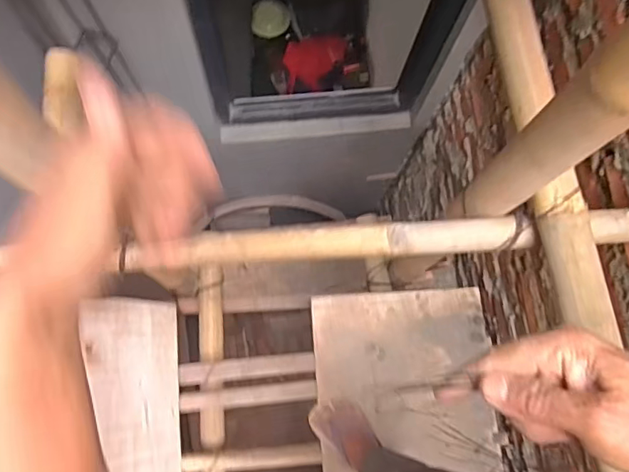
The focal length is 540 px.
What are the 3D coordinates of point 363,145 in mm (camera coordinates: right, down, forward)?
(193, -365, 2168)

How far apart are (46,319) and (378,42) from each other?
2.424m

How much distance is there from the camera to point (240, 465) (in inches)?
46.87

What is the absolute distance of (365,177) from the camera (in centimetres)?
229.9

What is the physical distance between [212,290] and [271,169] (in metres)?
0.908

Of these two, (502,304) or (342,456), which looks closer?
(342,456)

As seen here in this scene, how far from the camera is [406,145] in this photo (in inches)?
84.87

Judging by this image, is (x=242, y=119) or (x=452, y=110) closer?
(x=452, y=110)

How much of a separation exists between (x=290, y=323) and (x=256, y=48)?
141.3 cm

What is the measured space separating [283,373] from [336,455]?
0.215 m

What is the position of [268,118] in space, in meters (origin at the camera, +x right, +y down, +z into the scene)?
(-0.155, -0.396, 1.784)

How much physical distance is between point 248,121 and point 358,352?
2.866 feet

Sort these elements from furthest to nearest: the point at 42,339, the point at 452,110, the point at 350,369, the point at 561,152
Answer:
the point at 452,110 > the point at 350,369 > the point at 561,152 > the point at 42,339

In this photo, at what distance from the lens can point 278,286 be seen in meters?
2.297

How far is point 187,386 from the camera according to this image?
1.263m

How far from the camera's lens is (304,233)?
0.781 meters

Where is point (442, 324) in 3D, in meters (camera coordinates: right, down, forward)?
(0.308, 0.215, 1.334)

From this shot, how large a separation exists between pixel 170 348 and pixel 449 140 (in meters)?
1.011

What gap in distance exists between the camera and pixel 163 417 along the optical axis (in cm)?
116.5

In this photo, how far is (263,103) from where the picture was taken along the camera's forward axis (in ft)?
5.774

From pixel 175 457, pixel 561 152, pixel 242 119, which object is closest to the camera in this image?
pixel 561 152

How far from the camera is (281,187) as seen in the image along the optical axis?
2259mm

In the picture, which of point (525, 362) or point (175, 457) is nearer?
point (525, 362)
